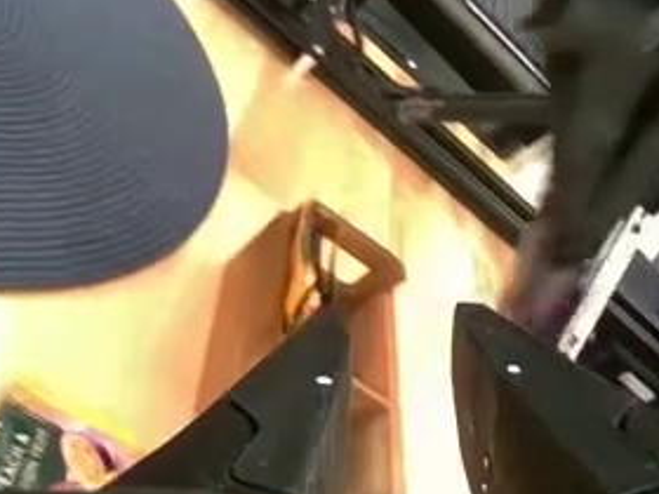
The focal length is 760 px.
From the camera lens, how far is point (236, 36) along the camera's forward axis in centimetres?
57.4

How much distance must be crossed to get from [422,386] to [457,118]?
27.5 cm

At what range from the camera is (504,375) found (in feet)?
0.265

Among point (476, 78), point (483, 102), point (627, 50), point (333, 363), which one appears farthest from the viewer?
point (476, 78)

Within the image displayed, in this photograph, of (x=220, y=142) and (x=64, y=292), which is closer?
(x=64, y=292)

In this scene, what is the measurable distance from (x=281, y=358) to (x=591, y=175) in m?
0.172

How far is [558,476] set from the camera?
0.068 metres

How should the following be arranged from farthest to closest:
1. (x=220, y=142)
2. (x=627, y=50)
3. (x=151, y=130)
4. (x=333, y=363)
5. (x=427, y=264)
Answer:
(x=427, y=264), (x=220, y=142), (x=151, y=130), (x=627, y=50), (x=333, y=363)

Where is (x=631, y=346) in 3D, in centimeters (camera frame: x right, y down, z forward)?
(30.5, 10.0, 78.3)

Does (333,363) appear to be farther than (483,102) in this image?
No

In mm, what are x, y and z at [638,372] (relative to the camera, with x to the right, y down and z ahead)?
(317, 128, 795)

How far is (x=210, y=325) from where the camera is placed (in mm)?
369

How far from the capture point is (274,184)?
48.6 centimetres

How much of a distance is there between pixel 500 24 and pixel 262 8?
1.384ft

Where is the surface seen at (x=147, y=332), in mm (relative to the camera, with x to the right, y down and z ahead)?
(-81, 37, 337)

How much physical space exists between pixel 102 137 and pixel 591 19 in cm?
26.5

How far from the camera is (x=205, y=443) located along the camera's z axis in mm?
65

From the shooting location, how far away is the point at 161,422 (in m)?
0.314

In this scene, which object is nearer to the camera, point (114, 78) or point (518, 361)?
point (518, 361)

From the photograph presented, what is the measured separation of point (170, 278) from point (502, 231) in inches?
16.82

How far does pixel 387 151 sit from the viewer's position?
64.9cm

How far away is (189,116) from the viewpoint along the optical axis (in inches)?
18.05

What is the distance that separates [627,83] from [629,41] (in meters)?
0.013
